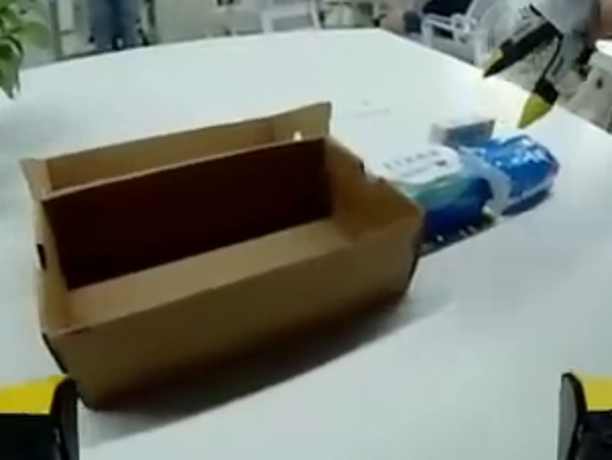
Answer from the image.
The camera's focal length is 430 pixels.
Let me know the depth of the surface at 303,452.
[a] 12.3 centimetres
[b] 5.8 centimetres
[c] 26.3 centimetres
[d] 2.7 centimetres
c
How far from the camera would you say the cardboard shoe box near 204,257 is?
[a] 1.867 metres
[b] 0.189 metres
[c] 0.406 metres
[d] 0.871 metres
c
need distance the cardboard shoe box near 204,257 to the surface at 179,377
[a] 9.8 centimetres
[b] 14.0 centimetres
b
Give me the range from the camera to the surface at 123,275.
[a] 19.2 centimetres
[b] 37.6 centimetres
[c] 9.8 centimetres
b
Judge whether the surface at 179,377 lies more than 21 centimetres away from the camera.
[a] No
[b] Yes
b
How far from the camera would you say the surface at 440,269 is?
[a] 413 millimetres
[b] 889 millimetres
a
